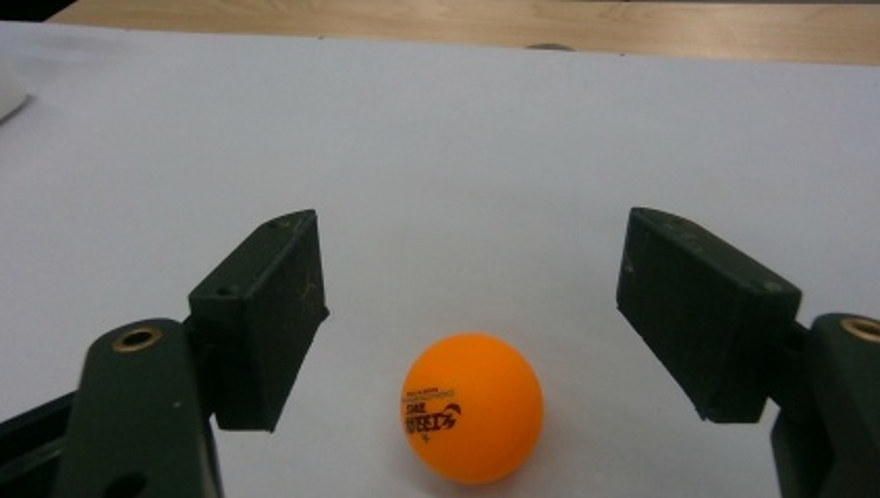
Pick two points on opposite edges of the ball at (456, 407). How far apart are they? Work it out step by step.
True size ≈ 3.7 cm
Opposite edges: (401, 407), (542, 407)
Apparent size = 542 - 401 = 141 px
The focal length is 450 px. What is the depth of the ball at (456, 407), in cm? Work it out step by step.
Depth = focal length · true size / apparent size = 450 · 3.7 / 141 = 11.8 cm
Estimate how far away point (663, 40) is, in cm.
29.4
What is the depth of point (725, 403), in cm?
7.6
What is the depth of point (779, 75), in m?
0.221
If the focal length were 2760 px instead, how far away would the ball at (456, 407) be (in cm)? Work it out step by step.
Depth = focal length · true size / apparent size = 2760 · 3.7 / 141 = 72.4 cm
